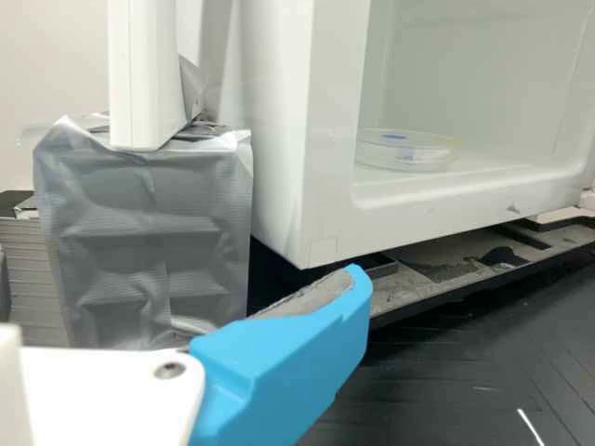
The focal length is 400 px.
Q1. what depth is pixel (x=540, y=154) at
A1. 31.2 cm from the camera.

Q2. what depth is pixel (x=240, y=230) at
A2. 17.3 cm from the camera.

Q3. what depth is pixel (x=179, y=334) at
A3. 18.5 cm from the camera.

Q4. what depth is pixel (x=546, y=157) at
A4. 30.9 cm from the camera.

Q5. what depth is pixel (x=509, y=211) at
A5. 26.3 cm from the camera.

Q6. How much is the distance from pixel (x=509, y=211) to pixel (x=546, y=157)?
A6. Looks like 8.0 cm.

